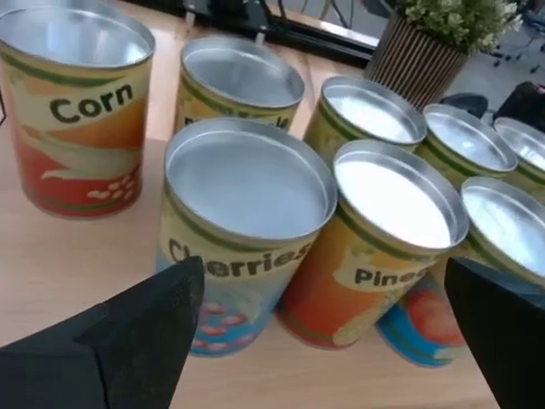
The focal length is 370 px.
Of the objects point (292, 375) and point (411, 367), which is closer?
point (292, 375)

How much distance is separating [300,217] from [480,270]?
0.204 feet

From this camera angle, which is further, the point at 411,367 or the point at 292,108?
the point at 411,367

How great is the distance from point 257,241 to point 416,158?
102 millimetres

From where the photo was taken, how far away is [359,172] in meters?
0.164

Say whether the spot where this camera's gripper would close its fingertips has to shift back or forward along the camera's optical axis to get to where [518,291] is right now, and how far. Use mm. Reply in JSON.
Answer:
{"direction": "back", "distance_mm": 32}

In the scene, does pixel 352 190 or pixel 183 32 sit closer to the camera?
pixel 352 190

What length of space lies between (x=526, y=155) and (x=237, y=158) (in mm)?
217

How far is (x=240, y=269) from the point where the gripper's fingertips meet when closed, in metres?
0.039

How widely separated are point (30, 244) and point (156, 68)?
11.76 inches

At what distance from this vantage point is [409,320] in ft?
0.657

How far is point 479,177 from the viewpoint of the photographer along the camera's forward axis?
0.194 metres

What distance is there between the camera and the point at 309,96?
50.7cm

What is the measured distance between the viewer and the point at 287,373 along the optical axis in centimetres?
18.7

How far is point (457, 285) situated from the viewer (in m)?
0.098

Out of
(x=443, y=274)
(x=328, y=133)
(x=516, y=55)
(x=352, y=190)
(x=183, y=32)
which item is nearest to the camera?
(x=352, y=190)

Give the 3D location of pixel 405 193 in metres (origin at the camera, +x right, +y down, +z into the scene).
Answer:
(0.061, -0.005, 0.163)

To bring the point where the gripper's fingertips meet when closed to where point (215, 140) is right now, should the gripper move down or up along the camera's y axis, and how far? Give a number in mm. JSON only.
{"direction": "up", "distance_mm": 45}

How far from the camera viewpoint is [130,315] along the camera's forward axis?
0.070m

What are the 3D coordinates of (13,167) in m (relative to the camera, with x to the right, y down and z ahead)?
(-0.156, -0.022, 0.231)

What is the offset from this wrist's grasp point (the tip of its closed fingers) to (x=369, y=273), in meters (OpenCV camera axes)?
(0.023, 0.010, 0.044)

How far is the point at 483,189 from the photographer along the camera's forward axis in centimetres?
19.1

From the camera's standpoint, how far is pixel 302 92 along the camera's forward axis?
0.193 meters

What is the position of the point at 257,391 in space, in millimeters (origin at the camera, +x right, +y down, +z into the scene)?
(-7, 90, 176)

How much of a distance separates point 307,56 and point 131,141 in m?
0.463

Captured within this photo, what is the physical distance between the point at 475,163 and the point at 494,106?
10.141ft

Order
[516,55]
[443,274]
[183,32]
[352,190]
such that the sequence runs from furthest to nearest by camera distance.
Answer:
1. [516,55]
2. [183,32]
3. [443,274]
4. [352,190]
